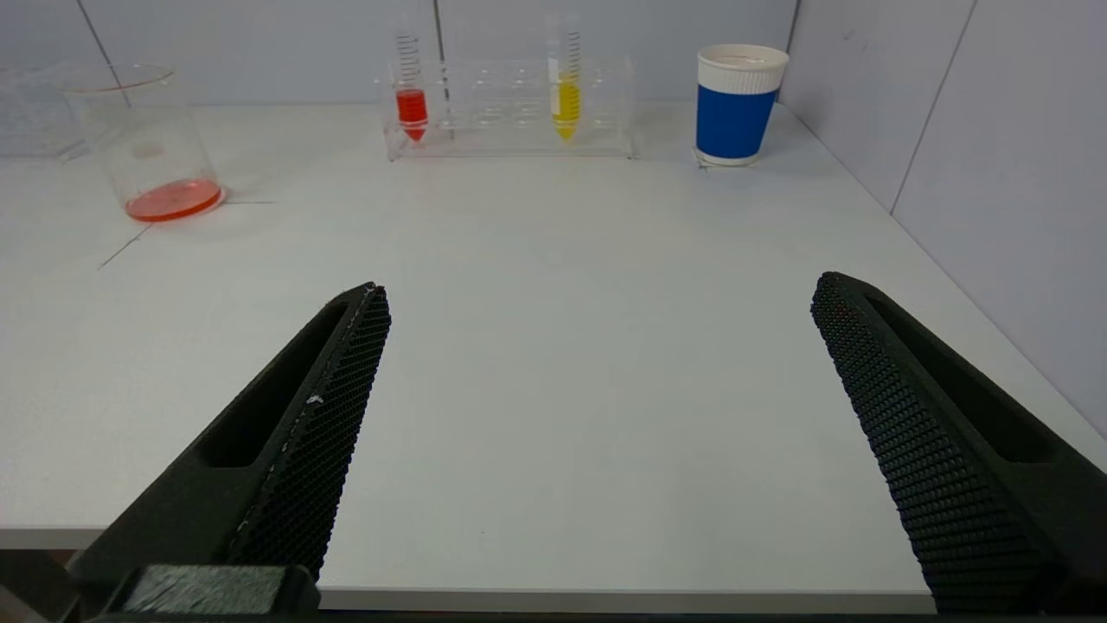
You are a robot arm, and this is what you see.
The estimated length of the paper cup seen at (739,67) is 0.110 m.
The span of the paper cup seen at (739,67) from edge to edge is 0.063 m.
